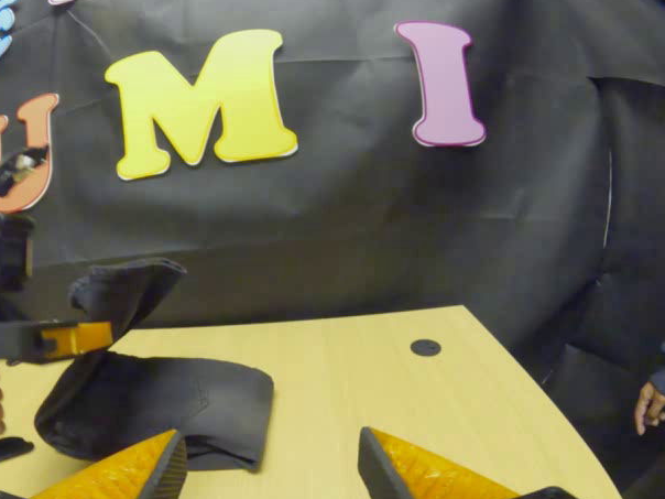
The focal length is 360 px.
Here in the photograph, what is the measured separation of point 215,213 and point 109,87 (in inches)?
15.38

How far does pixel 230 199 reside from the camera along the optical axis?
2.012 feet

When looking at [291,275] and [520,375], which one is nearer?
[520,375]

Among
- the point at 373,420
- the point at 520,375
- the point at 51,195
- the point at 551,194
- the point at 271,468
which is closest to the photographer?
the point at 271,468

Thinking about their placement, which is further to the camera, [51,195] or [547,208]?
[547,208]

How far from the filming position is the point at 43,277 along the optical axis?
61.1 cm

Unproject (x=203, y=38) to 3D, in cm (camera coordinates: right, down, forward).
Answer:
(-21.8, -47.5, 53.4)

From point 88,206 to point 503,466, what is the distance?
0.864 meters

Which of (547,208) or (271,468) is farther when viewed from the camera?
(547,208)

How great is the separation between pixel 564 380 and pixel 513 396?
514 mm

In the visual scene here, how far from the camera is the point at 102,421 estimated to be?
32.1 centimetres

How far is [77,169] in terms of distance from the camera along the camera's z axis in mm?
578

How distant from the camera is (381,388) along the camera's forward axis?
0.480 m

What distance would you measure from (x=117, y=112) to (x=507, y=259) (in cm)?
87.8

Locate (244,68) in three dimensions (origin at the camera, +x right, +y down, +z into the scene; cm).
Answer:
(-14.0, -38.1, 55.7)

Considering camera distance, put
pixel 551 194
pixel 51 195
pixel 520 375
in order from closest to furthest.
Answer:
pixel 520 375 → pixel 51 195 → pixel 551 194

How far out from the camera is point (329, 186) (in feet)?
2.051

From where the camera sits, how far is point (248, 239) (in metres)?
0.637

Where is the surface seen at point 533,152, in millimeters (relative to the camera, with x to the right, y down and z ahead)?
(445, -250, 659)

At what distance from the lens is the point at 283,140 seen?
59.7cm

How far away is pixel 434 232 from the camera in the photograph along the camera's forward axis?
0.688 metres

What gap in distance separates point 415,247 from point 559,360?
582 mm

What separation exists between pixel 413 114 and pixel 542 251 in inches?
17.30
